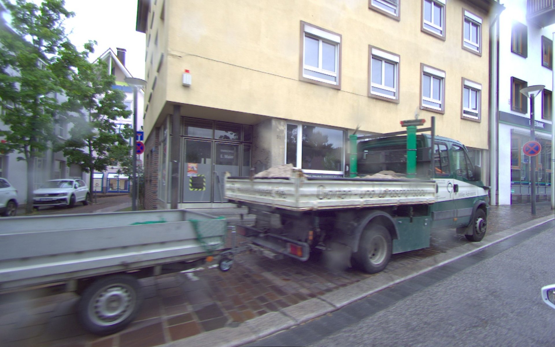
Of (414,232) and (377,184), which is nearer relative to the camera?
(377,184)

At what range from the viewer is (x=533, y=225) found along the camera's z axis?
28.1 ft

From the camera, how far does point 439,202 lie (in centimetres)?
566

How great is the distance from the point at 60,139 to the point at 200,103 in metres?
20.3

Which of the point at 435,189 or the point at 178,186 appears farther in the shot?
the point at 178,186

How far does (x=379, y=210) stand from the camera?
4541 millimetres

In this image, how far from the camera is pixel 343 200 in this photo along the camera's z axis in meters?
3.89

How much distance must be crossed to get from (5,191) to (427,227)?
14.1 meters

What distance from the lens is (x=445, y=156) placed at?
5887mm

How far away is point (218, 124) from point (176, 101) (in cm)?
314

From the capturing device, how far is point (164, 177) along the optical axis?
886cm

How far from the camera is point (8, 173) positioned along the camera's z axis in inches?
623

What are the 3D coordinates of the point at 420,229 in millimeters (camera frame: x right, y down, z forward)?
(2601, 954, 5245)

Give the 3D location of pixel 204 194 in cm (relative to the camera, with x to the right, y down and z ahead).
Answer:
(-250, 60, 945)

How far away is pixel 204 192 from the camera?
31.1 ft

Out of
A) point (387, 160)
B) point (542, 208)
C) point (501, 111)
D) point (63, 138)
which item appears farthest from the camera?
point (63, 138)

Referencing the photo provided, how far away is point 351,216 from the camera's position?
431 cm

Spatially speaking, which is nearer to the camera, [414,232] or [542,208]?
[414,232]

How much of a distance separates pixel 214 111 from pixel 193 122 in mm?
2213

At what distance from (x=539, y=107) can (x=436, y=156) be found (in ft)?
61.7

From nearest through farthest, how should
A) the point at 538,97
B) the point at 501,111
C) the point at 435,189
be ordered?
the point at 435,189 < the point at 501,111 < the point at 538,97

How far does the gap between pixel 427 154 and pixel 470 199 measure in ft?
6.52

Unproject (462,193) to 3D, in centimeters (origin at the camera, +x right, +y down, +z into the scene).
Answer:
(397, 38, 617)
